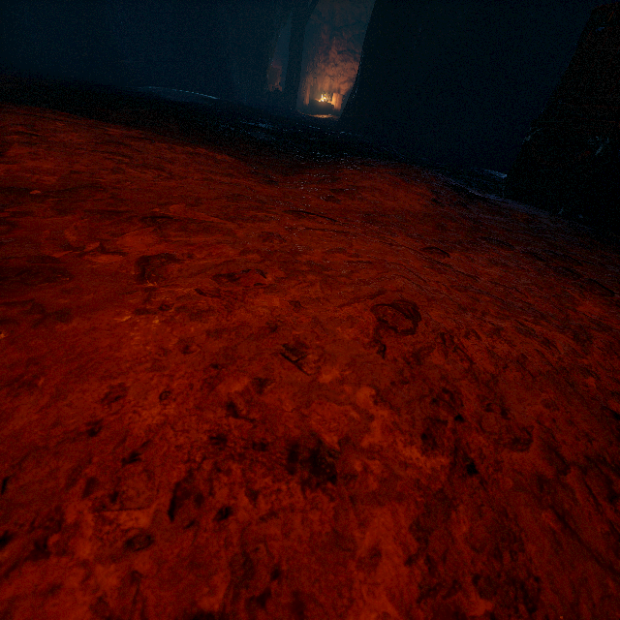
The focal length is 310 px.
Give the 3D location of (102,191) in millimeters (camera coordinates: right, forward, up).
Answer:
(-991, 1479, 566)

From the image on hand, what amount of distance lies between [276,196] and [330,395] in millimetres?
1719

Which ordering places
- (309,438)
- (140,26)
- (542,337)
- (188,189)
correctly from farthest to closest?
(140,26) → (188,189) → (542,337) → (309,438)

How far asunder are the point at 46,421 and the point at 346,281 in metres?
0.84

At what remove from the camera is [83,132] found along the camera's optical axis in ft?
6.72

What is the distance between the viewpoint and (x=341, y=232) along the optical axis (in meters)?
1.53

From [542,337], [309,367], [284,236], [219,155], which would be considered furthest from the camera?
[219,155]

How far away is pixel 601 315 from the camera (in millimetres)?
1385

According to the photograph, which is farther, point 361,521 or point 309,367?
point 309,367

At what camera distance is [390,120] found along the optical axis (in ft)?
24.3

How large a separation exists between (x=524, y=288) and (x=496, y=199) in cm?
234

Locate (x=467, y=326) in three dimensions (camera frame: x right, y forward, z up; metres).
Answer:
(0.49, 0.97, -0.05)

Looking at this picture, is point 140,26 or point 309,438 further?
point 140,26

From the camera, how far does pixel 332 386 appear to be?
0.66 meters

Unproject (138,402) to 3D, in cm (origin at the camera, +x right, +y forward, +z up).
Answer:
(-32, 58, -17)

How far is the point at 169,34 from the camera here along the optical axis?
9.52 meters

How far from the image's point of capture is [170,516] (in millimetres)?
415

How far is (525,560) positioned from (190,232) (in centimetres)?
134

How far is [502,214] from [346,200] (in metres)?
1.55

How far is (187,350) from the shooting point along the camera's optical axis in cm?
70

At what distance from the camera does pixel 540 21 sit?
6.00m

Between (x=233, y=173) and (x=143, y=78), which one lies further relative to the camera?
(x=143, y=78)

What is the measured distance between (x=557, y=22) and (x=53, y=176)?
9.06 meters
